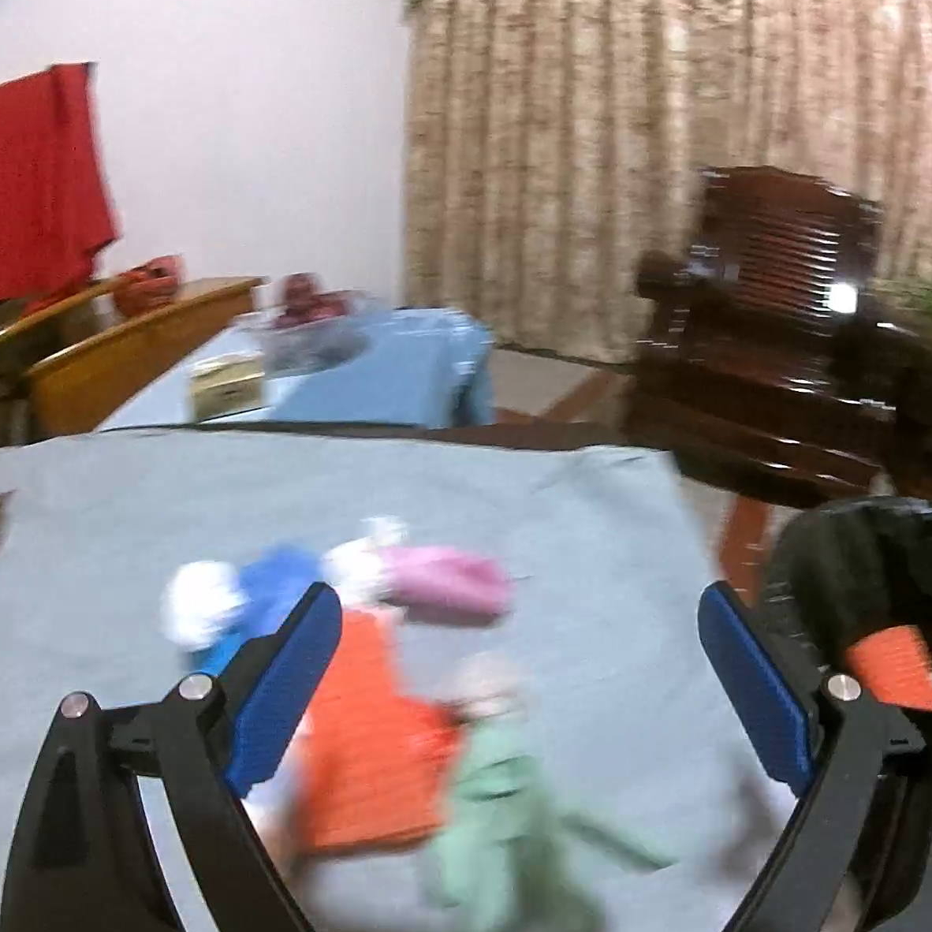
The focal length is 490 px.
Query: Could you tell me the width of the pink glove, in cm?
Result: Just about 3.9 cm.
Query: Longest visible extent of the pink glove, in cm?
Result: around 7.8 cm
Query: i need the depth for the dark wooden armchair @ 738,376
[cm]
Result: I'd say 119.3 cm.
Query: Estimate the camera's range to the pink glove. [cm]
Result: Somewhere near 29.5 cm.
